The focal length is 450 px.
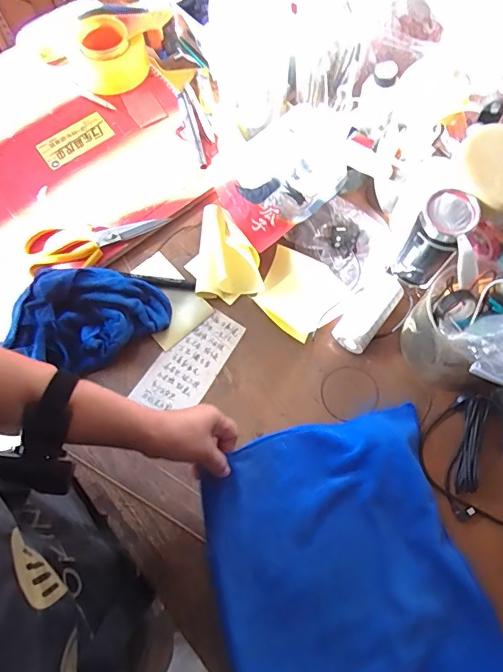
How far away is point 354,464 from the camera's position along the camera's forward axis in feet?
1.764

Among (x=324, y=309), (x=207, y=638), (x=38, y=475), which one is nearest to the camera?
(x=38, y=475)

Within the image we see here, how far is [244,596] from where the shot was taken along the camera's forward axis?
49.4 centimetres

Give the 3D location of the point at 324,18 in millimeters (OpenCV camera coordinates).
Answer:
(97, -421, 598)

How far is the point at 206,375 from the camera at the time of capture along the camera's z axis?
596 mm

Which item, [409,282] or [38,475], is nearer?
[38,475]

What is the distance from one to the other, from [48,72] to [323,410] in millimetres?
690

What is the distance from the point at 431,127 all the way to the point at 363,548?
0.503 m

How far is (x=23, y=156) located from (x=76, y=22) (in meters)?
0.264

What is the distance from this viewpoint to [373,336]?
583 millimetres

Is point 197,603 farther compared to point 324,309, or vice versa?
point 324,309

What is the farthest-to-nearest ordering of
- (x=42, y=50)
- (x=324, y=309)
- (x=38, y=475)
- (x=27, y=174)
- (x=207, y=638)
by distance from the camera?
(x=42, y=50) > (x=27, y=174) > (x=324, y=309) > (x=207, y=638) > (x=38, y=475)

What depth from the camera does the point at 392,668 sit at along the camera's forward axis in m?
0.471

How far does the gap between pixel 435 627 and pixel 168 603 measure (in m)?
0.293

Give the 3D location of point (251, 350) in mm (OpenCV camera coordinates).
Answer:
(0, 20, 607)

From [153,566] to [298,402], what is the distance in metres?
0.258

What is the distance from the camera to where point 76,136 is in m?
0.698

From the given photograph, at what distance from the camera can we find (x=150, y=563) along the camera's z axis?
0.521 m

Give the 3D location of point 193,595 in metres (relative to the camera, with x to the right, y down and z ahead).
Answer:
(-0.064, 0.287, 0.498)

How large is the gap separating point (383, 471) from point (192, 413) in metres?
0.240

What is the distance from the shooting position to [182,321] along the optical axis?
62.1 cm

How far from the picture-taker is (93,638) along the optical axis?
35.8 centimetres

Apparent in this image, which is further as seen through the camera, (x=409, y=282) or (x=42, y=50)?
(x=42, y=50)
